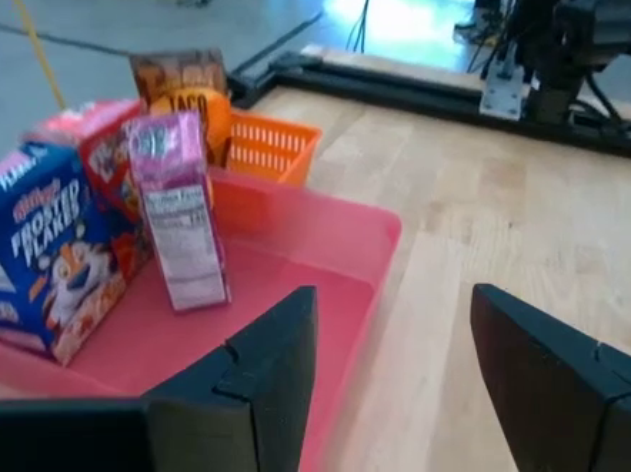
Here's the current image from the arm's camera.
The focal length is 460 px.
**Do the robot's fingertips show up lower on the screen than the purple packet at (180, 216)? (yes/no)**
yes

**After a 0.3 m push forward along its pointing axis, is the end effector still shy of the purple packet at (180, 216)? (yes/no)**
no

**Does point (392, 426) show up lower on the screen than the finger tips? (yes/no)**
yes

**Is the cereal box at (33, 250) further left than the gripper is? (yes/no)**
yes

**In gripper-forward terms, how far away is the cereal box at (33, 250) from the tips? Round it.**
13 cm

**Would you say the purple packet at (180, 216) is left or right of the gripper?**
left

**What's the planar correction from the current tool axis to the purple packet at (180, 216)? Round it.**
left: 11 cm, down: 3 cm

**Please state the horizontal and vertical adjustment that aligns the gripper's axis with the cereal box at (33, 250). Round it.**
left: 18 cm, down: 5 cm

